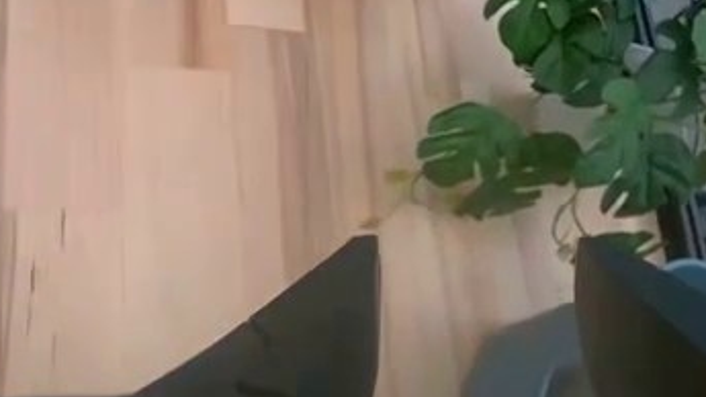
Is the spot at (179,275) or the spot at (357,267) the nearer one?
The spot at (357,267)

What's the length of the vector from the spot at (535,348) to the spot at (21,389), in centimetres?
Approx. 20.5 cm

Is it the spot at (676,301) or the spot at (535,348) that's closer to the camera?
The spot at (676,301)

Is the gap between the camera and the spot at (21,389) smaller than 20 cm?
No

For the log: distance between the spot at (365,226) and the spot at (676,301), in centimetres?
Approx. 26.3 cm

What's the range from the camera to the spot at (653,195), in centimetres?
Approx. 33.9 cm

From this vantage point, how far off is the spot at (365,226), in centimetres?
Approx. 33.8 cm

